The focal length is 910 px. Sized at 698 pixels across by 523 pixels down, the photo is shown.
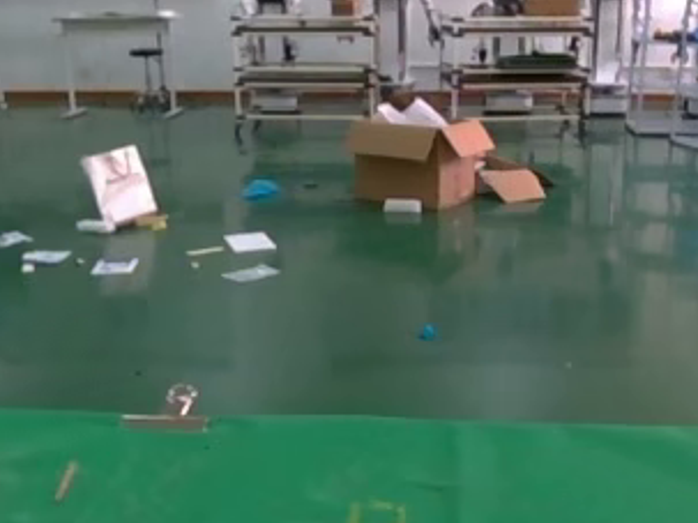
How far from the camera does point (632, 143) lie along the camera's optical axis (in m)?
6.250

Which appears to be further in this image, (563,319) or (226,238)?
(226,238)

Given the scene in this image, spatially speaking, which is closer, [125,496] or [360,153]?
[125,496]

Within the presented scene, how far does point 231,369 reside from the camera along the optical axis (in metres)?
2.887

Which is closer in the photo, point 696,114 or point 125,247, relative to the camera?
point 125,247

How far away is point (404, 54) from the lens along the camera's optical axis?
22.232ft

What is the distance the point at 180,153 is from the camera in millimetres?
5832

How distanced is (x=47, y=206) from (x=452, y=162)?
207.0 centimetres

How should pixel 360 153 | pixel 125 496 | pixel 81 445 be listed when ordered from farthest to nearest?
pixel 360 153 → pixel 81 445 → pixel 125 496

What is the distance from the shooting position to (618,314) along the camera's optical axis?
3.354m

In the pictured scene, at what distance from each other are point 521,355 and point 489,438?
2.319m

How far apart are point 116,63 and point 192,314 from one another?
15.158 feet

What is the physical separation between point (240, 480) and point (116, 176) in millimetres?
3589

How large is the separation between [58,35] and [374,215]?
3978mm

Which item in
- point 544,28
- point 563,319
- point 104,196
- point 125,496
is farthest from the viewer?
point 544,28

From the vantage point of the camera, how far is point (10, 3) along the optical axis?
7.263m

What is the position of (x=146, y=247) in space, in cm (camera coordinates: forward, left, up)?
(412.7, 90.4, 6.1)

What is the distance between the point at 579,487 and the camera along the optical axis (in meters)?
0.657

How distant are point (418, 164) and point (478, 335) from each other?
136.2 centimetres

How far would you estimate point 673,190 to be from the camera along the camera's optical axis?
509.5 centimetres

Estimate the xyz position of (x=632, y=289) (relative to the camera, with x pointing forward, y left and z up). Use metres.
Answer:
(3.599, -1.151, -0.112)

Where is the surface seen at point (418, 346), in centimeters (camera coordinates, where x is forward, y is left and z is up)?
(306.3, -23.7, -29.0)

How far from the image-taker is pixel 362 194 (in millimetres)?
4527
